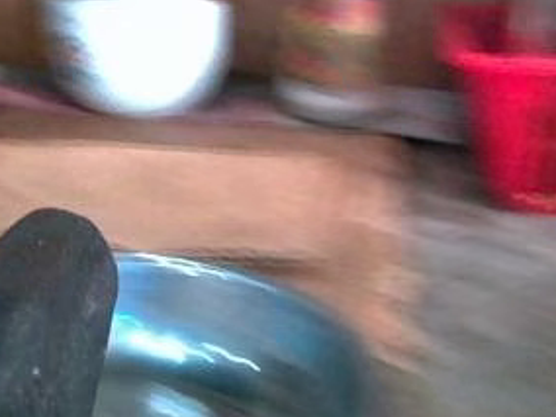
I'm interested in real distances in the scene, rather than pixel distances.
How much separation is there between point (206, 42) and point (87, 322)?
1.594 ft

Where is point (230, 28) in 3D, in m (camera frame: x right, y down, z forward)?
(-0.038, -0.142, 0.625)

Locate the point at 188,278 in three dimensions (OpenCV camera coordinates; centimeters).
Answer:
(-2.8, 2.2, 25.2)

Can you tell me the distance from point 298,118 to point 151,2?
4.92 inches

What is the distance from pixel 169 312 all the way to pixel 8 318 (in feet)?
0.59

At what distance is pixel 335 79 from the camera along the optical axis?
531 millimetres

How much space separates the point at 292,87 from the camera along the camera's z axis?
0.54 m

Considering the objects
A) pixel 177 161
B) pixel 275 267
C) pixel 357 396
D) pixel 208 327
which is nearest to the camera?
pixel 357 396

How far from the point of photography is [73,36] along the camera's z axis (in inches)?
20.74

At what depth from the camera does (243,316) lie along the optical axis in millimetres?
240

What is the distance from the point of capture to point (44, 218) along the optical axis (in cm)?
9.4

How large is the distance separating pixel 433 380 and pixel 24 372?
0.20 meters

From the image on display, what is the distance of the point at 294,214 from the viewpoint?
367mm

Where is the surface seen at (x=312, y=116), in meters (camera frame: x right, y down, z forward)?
(0.023, -0.063, 0.542)

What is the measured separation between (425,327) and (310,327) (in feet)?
0.24

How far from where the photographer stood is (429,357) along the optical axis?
264 millimetres

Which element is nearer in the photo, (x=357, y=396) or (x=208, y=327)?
(x=357, y=396)

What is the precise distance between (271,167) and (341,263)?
4.18 inches

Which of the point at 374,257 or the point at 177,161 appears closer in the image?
the point at 374,257

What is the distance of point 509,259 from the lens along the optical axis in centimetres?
34.0

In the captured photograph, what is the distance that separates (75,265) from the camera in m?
0.09

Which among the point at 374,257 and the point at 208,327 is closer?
the point at 208,327

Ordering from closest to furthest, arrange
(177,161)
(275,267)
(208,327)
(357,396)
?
1. (357,396)
2. (208,327)
3. (275,267)
4. (177,161)
